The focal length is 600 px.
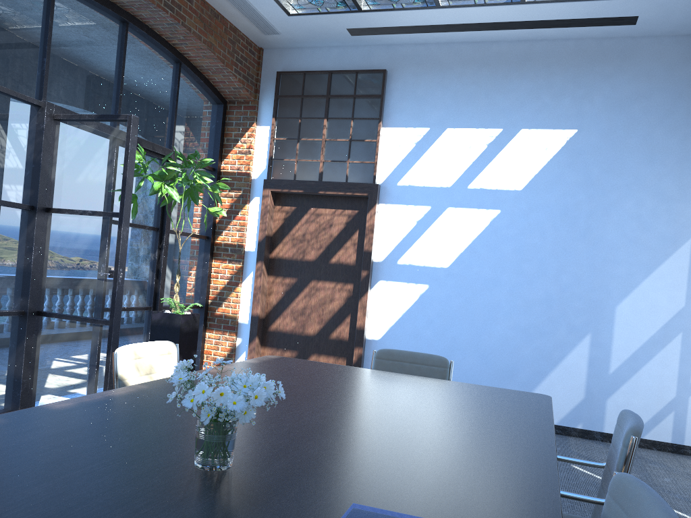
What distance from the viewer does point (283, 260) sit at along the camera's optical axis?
7.07 meters

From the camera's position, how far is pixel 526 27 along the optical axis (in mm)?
6581

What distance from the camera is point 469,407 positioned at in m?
2.91

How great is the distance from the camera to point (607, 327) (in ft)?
19.4

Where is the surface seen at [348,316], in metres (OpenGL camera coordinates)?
(0.03, -0.39, -6.81)

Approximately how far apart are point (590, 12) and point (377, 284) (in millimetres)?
3340

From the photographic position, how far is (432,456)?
2017 mm

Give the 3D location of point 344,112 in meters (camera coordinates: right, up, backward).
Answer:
(-0.01, 1.92, -6.76)

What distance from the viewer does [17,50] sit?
4.50 metres

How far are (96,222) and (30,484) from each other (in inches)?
140

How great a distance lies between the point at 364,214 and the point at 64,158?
318 cm

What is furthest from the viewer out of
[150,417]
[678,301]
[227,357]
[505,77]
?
[227,357]

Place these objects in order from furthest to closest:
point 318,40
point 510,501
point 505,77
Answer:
point 318,40, point 505,77, point 510,501

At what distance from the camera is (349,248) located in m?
6.82

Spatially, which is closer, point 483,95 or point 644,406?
point 644,406

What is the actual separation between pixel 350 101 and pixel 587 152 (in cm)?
259

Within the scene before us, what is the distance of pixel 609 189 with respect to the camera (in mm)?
5925

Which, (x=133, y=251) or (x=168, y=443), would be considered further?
(x=133, y=251)

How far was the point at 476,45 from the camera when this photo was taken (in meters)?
6.36

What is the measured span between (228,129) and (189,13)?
1651 millimetres

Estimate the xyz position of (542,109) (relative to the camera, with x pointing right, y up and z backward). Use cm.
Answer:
(203, 178, -614)

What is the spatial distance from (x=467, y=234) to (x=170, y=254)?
323cm

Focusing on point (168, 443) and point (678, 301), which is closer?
point (168, 443)
